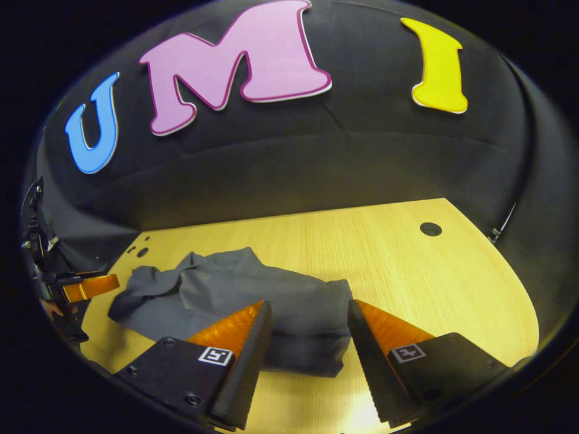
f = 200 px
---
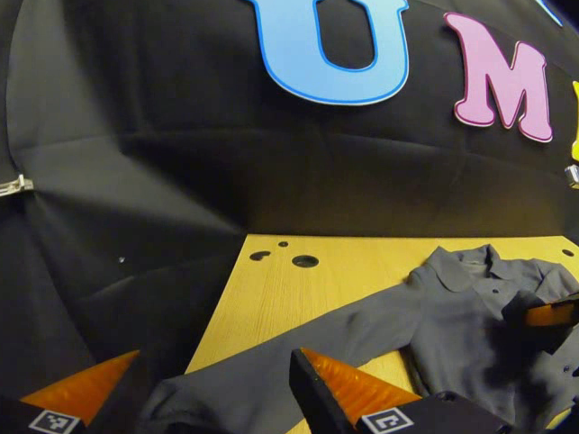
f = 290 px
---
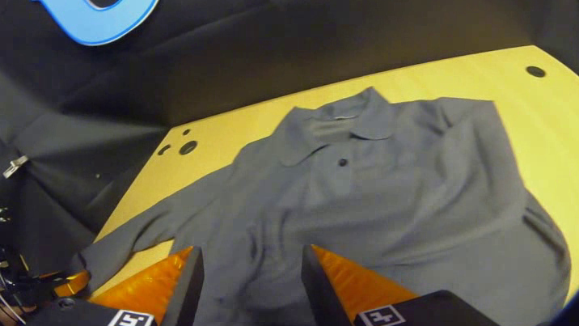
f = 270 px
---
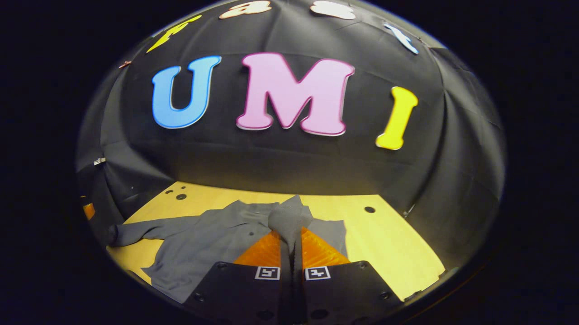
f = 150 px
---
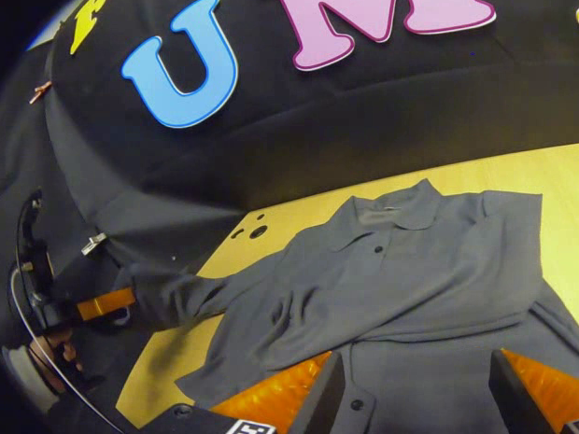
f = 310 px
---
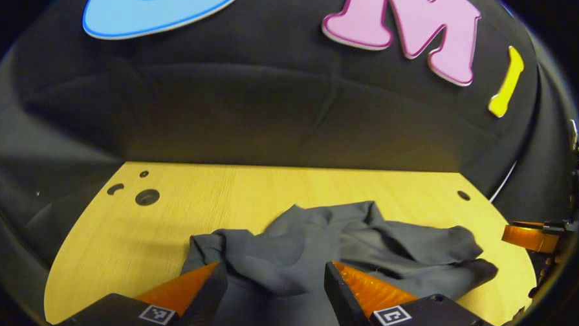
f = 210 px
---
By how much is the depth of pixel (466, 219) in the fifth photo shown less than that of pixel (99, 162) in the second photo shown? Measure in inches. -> 3.6 inches
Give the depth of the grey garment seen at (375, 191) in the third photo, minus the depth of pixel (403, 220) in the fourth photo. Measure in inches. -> -4.6 inches
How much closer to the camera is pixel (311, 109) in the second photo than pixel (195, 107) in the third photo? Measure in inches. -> 3.1 inches
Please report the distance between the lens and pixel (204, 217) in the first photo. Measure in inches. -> Around 19.9 inches
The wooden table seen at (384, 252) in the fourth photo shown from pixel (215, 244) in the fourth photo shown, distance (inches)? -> Around 19.2 inches
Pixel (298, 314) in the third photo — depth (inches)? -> Around 8.6 inches
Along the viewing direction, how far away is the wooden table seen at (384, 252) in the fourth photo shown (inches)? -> Around 11.4 inches
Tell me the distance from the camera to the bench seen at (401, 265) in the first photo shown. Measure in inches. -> Around 11.6 inches
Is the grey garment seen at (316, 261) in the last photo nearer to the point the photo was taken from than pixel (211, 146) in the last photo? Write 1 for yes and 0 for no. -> 1
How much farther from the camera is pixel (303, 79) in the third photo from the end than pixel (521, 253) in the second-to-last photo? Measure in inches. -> 3.8 inches
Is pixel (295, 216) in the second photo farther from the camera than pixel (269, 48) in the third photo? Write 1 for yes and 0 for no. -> 1
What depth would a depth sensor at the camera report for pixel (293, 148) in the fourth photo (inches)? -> Around 19.3 inches
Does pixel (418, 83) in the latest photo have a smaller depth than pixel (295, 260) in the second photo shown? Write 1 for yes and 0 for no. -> 1
